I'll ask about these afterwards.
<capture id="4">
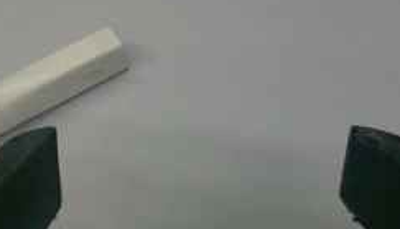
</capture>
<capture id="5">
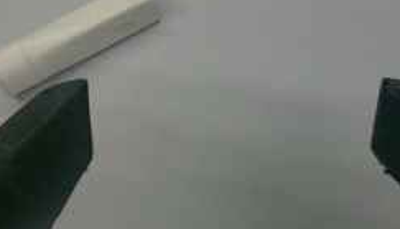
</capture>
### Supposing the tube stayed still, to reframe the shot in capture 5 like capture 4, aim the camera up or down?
up

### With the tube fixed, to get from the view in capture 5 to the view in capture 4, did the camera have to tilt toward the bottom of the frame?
no

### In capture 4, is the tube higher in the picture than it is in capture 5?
no

